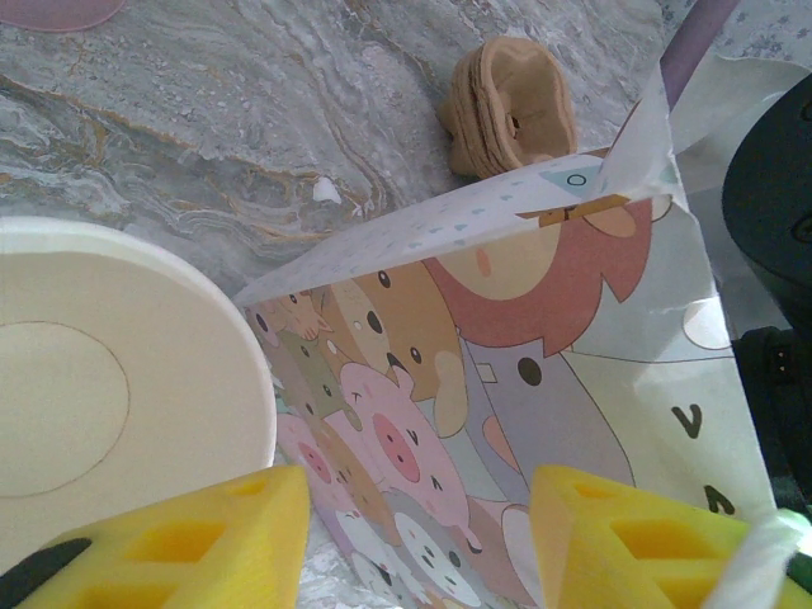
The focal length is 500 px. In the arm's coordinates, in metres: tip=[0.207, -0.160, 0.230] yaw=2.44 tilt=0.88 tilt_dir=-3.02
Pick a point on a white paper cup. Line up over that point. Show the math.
White paper cup: pixel (136, 390)
Going straight down, the gripper lands at: (156, 422)
Offset right in the image ≈ -0.025 m
Offset up in the image ≈ 0.018 m
Image right, in the arm's axes = (cos(yaw), sin(yaw)) = (cos(2.44), sin(2.44)) = (-0.764, 0.645)
Image up, in the arm's axes = (-sin(yaw), cos(yaw)) = (-0.645, -0.764)
Move = offset right × image right + offset up × image up = -0.025 × (-0.764, 0.645) + 0.018 × (-0.645, -0.764) = (0.007, -0.030) m
New position = tip + move = (0.207, -0.160) + (0.007, -0.030) = (0.214, -0.190) m
Length of the move = √(0.007² + (-0.030)²) = 0.031 m
Lined up to begin with (within 0.02 m)? 0.031 ≥ 0.02, so no
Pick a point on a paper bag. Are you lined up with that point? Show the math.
Paper bag: pixel (505, 326)
Going straight down, the gripper lands at: (156, 422)
Offset right in the image ≈ 0.029 m
Offset up in the image ≈ 0.034 m
Image right, in the arm's axes = (cos(yaw), sin(yaw)) = (cos(2.44), sin(2.44)) = (-0.764, 0.645)
Image up, in the arm's axes = (-sin(yaw), cos(yaw)) = (-0.645, -0.764)
Move = offset right × image right + offset up × image up = 0.029 × (-0.764, 0.645) + 0.034 × (-0.645, -0.764) = (-0.044, -0.007) m
New position = tip + move = (0.207, -0.160) + (-0.044, -0.007) = (0.163, -0.167) m
Length of the move = √((-0.044)² + (-0.007)²) = 0.045 m
Lined up (within 0.02 m)? 0.045 ≥ 0.02, so no
